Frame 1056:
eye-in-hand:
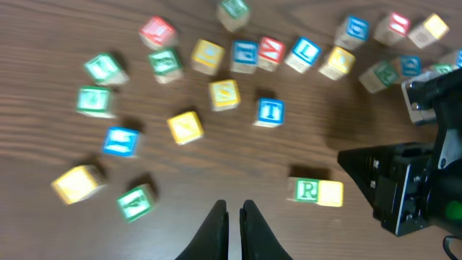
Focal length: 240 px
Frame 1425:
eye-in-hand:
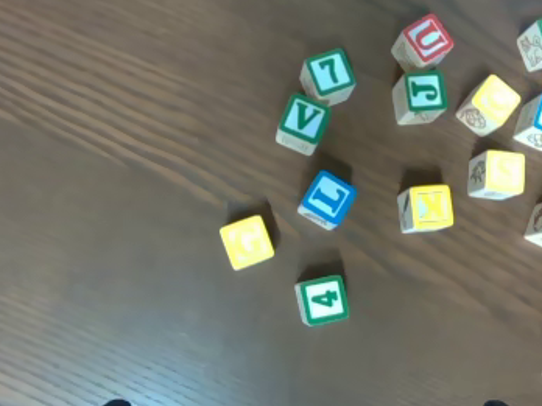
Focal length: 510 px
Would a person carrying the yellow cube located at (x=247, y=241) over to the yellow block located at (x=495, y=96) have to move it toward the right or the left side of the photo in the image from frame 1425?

right

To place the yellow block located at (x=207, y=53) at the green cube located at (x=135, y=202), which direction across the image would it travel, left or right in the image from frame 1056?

left

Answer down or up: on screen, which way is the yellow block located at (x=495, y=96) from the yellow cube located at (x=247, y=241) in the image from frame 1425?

up

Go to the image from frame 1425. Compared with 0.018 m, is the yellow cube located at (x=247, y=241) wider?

yes

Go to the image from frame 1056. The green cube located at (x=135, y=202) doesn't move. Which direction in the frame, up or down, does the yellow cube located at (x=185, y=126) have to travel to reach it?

down

